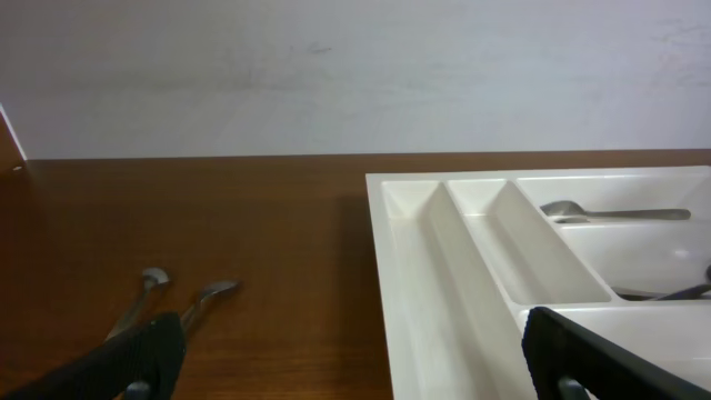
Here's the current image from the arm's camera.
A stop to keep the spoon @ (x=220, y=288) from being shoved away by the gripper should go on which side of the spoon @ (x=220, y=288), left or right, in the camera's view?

left

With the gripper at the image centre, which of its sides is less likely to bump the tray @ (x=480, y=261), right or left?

left

